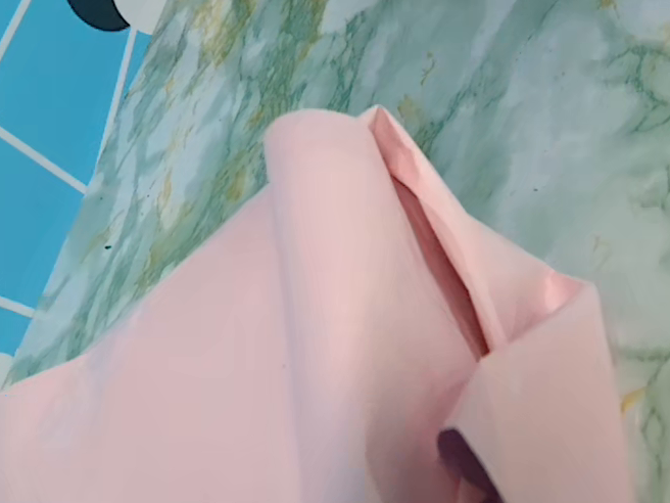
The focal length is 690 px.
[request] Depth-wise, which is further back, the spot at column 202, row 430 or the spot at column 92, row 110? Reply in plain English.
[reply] The spot at column 92, row 110 is deeper.
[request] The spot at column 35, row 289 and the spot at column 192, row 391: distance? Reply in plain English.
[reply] approx 0.362 m
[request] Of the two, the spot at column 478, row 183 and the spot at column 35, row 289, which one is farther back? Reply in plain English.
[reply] The spot at column 35, row 289 is the farther one.
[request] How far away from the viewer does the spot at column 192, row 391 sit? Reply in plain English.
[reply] 0.152 m.
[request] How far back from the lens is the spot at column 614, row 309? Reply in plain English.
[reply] 0.163 m.
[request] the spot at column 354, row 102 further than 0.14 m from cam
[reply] yes
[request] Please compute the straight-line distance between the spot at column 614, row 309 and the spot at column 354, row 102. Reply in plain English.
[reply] It comes to 0.146 m.
